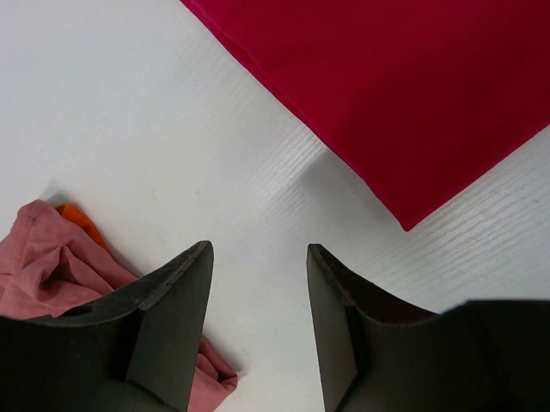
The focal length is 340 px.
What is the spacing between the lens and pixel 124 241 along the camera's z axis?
281mm

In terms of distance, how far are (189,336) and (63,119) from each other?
0.239 m

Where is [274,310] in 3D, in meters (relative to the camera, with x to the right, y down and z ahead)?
(0.002, 0.073, 0.247)

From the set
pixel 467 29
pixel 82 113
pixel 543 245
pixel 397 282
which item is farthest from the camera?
pixel 82 113

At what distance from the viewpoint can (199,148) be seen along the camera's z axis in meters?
0.231

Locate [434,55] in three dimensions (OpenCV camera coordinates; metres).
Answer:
(0.079, -0.076, 0.161)

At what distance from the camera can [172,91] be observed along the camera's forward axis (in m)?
0.226

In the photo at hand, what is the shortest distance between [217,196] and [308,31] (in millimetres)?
119

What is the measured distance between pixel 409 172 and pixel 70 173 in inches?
10.38

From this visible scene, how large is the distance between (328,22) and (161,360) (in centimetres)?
17.3

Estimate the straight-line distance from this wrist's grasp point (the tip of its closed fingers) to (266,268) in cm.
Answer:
9.3

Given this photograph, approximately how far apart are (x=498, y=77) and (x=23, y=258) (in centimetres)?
33.9

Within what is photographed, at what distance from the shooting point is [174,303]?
0.304 feet

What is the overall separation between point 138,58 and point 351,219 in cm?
17.9

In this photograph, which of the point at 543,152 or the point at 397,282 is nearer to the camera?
the point at 543,152

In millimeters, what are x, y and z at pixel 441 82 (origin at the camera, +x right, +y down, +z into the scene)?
(83, -63, 163)

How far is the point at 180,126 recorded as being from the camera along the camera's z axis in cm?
23.1

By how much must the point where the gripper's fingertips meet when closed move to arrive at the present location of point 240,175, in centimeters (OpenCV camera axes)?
(-1.5, -4.1, 7.6)

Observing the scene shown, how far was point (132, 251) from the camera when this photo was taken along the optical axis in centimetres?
28.1

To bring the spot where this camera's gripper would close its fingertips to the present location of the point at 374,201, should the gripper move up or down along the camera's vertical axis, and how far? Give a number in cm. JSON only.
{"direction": "up", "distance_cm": 2.3}

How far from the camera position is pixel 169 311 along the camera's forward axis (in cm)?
8.8

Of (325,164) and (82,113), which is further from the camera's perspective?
(82,113)

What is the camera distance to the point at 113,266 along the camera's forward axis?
27.3 centimetres

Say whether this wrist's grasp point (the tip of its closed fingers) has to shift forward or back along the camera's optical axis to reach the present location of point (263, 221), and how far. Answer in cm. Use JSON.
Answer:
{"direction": "forward", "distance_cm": 8.0}

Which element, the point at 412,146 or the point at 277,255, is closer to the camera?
the point at 412,146

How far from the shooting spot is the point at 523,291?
0.184 m

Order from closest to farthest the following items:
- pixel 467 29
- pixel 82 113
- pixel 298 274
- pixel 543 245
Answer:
1. pixel 467 29
2. pixel 543 245
3. pixel 298 274
4. pixel 82 113
